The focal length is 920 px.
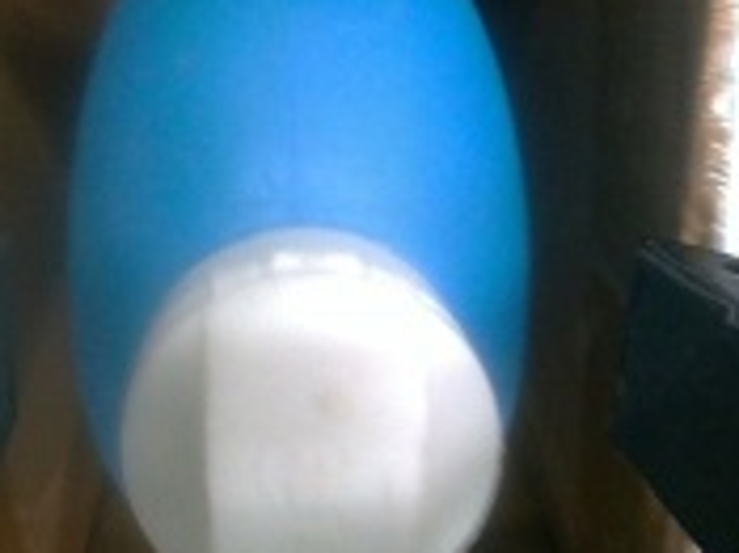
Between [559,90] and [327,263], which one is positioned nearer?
[327,263]

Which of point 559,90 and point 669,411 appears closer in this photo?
point 669,411

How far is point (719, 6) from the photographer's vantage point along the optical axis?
3.84 inches

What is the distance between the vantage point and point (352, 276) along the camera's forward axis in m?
0.071

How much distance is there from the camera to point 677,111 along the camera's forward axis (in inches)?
4.16

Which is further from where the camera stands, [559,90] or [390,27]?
[559,90]

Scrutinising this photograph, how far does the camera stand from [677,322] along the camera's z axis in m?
0.088

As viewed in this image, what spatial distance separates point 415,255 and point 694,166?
3.4cm

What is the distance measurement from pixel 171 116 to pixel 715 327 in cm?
5.1

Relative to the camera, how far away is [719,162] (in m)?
0.100

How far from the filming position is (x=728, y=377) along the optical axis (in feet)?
0.274

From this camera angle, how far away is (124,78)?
8.6 centimetres

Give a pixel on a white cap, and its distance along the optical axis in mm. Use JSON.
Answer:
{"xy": [310, 436], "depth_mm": 70}

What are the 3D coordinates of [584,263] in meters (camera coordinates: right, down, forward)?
(0.026, -0.002, 0.118)

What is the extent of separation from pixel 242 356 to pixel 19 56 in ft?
0.361

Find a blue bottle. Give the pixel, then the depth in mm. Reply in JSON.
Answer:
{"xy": [297, 208], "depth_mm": 78}

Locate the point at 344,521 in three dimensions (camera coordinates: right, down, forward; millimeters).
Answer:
(-2, 19, 72)

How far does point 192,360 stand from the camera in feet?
0.228
